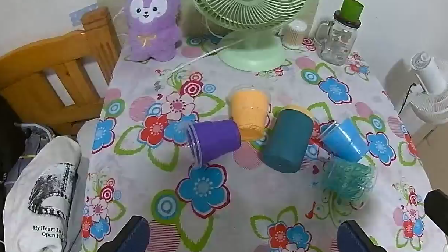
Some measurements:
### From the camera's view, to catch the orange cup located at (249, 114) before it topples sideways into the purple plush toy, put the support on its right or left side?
left

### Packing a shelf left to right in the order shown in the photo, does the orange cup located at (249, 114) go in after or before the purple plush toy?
after

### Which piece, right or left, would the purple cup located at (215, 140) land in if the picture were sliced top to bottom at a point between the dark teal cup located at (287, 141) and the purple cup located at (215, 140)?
left

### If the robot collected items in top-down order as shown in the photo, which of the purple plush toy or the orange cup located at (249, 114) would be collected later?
the orange cup

